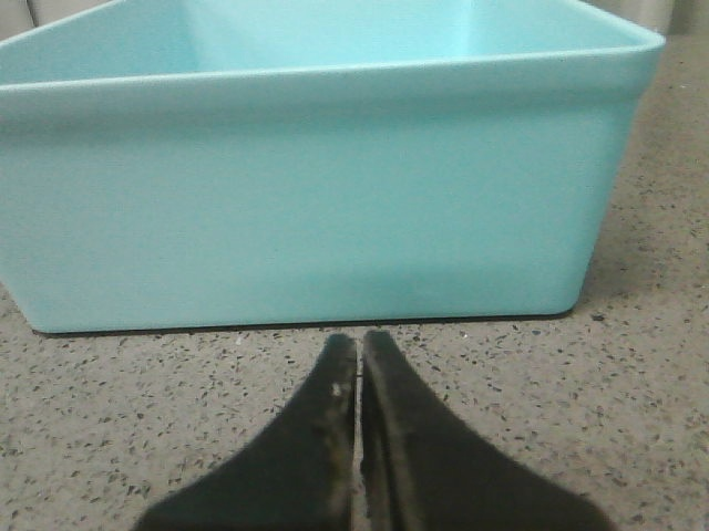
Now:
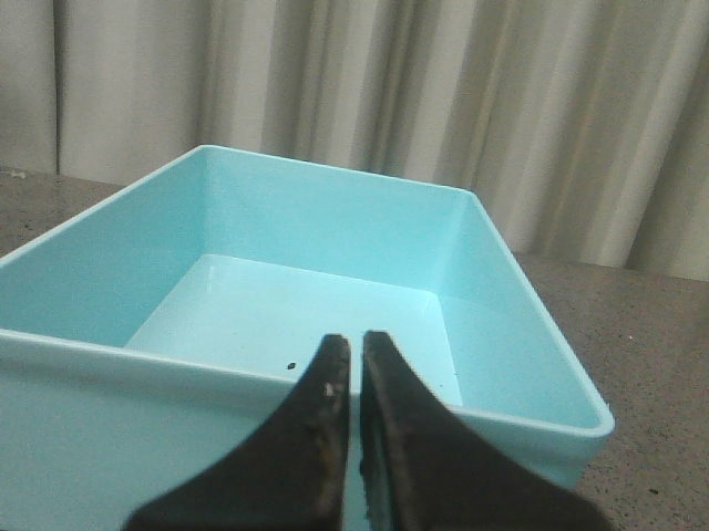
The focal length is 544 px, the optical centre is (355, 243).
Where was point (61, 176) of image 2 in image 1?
hidden
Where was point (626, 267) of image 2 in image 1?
[670, 31]
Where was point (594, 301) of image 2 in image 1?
hidden
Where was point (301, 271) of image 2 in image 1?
hidden
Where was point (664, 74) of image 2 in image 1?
out of view
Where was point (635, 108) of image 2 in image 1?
out of view
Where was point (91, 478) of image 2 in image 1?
[124, 239]
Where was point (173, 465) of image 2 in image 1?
[198, 206]
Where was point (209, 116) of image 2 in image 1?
out of view
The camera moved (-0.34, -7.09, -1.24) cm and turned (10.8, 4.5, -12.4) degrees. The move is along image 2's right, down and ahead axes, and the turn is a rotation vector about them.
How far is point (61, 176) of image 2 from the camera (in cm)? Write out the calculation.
In image 1: hidden, so can't triangulate
Estimated depth ≈ 63.4 cm
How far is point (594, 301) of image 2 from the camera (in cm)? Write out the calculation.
In image 1: hidden, so can't triangulate
Estimated depth ≈ 58.6 cm
